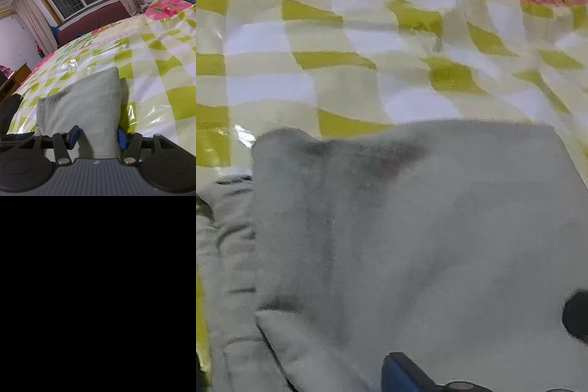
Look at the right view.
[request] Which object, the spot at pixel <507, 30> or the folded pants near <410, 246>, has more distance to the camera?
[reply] the spot at pixel <507, 30>
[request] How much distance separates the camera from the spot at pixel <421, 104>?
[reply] 32.4 cm
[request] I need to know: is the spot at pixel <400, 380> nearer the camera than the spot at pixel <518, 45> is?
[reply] yes
